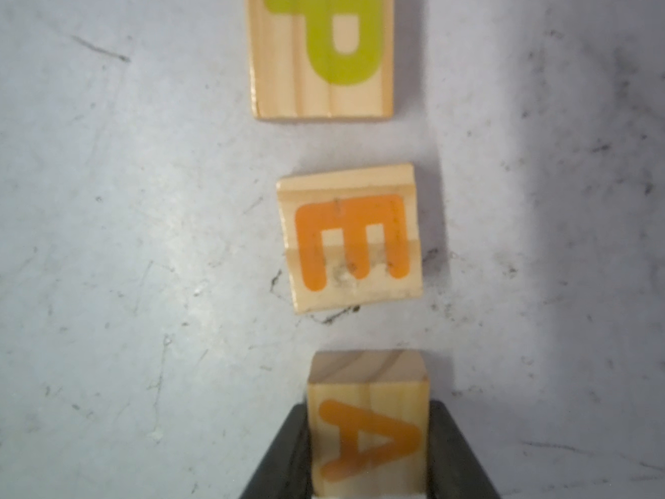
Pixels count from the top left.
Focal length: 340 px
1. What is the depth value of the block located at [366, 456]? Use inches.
3.4 in
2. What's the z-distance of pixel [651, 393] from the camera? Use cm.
9.3 cm
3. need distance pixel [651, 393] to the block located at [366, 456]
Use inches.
3.3 in
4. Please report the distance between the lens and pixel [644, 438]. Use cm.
9.6 cm
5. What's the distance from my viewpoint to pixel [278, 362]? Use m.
0.099 m
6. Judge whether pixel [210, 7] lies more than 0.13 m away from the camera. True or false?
False
